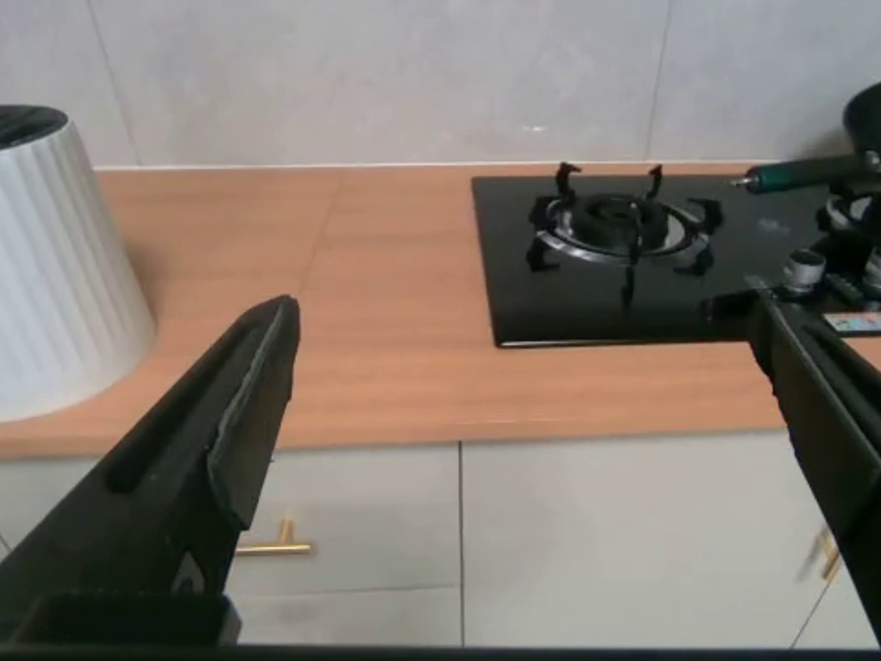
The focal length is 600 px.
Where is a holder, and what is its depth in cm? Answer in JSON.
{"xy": [10, 257], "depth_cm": 38.9}
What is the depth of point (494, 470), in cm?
47.4
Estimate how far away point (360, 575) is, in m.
0.563
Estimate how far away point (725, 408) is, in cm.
47.5
